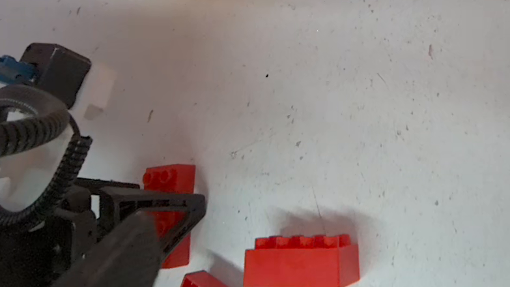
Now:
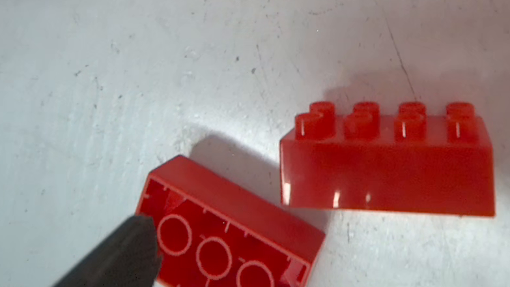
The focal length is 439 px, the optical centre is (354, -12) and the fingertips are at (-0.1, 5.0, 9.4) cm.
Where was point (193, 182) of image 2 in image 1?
[206, 281]
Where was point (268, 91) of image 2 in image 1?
[252, 231]
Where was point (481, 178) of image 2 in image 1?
[338, 266]
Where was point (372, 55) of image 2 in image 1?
[305, 209]
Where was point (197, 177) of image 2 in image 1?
[209, 281]
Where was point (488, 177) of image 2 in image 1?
[342, 266]
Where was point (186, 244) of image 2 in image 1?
out of view
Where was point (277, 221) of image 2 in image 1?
out of view
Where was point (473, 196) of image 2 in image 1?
[334, 277]
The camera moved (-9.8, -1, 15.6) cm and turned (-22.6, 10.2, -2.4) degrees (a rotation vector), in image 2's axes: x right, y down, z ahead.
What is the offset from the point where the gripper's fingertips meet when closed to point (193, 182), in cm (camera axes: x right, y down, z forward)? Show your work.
In image 1: (206, 281)
Lens distortion: small, but non-square pixels can throw off triangulation
Depth ≈ 15.6 cm
Right of the camera ≈ -5.7 cm
Down from the camera ≈ 6.4 cm
From the fingertips = (right, down, depth) - fingertips = (-5.7, 6.4, 15.6) - (-0.1, 5.0, 9.4) = (-5.6, 1.4, 6.2) cm
Between the fingers? no
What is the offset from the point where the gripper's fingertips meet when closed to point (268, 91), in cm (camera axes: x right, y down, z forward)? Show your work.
In image 1: (252, 231)
Lens distortion: small
Corrected for the turn = (252, 231) rotated by (22.6, -10.2, 2.4) degrees = (177, 38)
Parallax in x = 177 - 268 = -91 px
Pixels from centre = 177 - 354 = -177 px
Depth = (focal length × move right - pixels from centre × move ahead) / parallax = (439 × (-9.8) - (-177) × 15.6) / (-91) = (-4302.2 - (-2761.2)) / (-91) = -1541 / (-91) = 16.9 cm
Right of the camera ≈ -3.3 cm
Down from the camera ≈ 3.7 cm
From the fingertips = (right, down, depth) - fingertips = (-3.3, 3.7, 16.9) - (-0.1, 5.0, 9.4) = (-3.2, -1.3, 7.5) cm
Between the fingers? no
